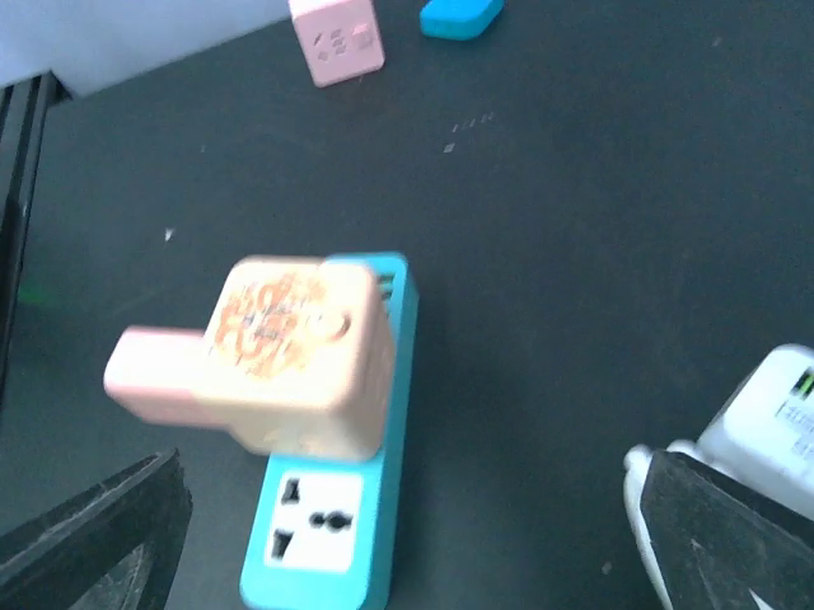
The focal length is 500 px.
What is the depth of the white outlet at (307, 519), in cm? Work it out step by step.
Physical span ≈ 3.4 cm
Opposite edges: (272, 515), (357, 526)
Apparent span = √((357 - 272)² + (526 - 515)²) = 86 px
Distance = focal length · physical span / apparent span = 500 · 3.4 / 86 = 19.8 cm
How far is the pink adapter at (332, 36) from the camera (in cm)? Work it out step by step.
Physical span ≈ 6.0 cm
Opposite edges: (301, 44), (377, 25)
Apparent span = √((377 - 301)² + (44 - 25)²) = 78 px
Distance = focal length · physical span / apparent span = 500 · 6.0 / 78 = 38.5 cm
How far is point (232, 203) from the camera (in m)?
0.343
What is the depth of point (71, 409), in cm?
27.3
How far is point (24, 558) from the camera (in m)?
0.061
